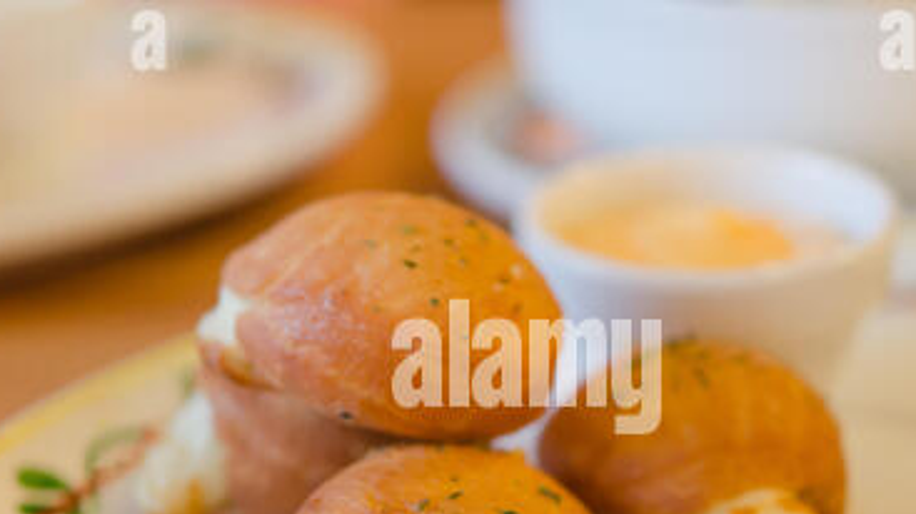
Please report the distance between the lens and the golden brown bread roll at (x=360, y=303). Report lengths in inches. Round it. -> That's 13 inches.
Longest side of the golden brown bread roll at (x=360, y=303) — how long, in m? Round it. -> close to 0.06 meters
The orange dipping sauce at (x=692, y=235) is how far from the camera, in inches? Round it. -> 16 inches.
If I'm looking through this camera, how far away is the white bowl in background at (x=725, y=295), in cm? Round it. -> That's 39 centimeters.
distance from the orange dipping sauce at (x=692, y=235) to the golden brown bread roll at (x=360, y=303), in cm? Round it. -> About 10 centimeters apart.
